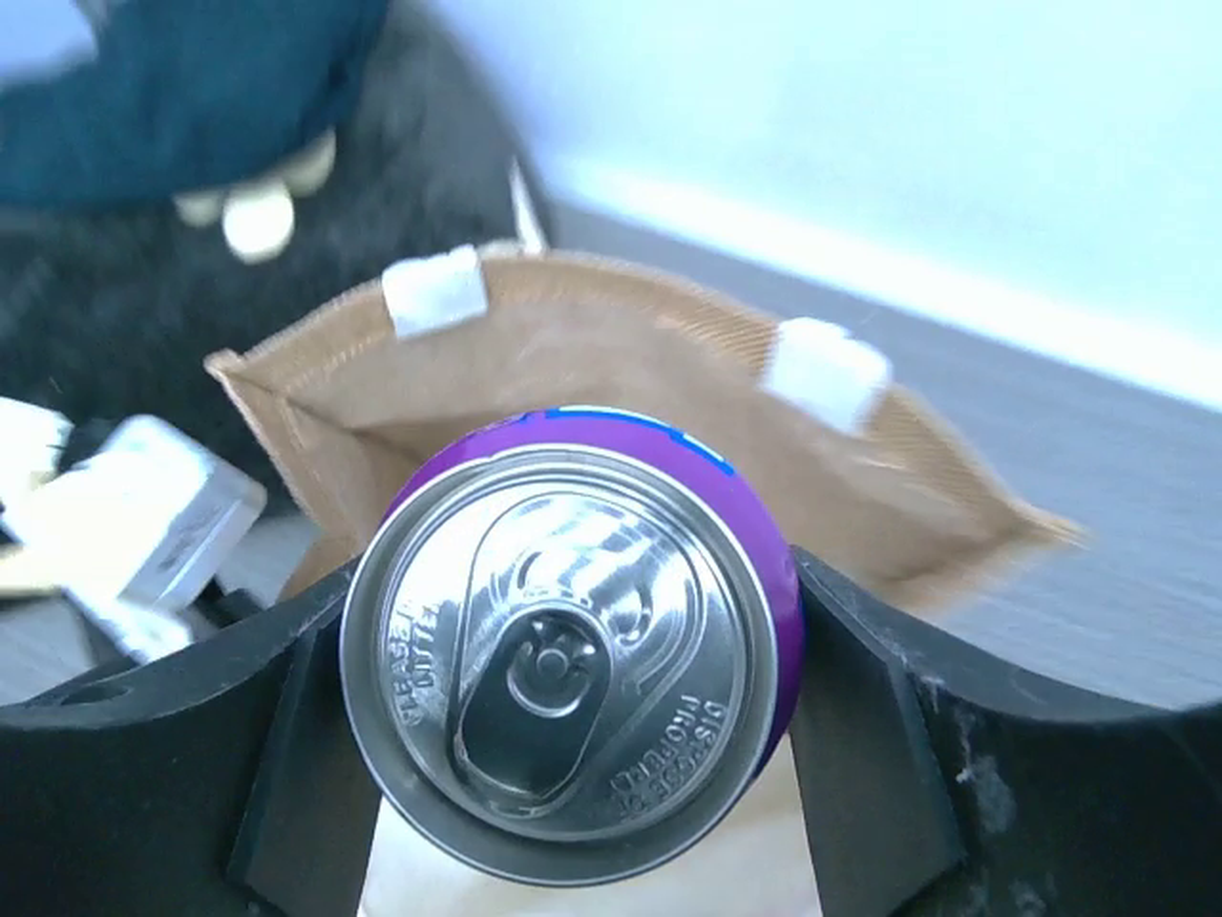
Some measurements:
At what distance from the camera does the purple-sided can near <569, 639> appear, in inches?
3.7
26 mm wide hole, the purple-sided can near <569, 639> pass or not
No
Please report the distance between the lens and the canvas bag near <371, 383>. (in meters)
0.301
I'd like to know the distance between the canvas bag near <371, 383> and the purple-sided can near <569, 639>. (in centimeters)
23.1
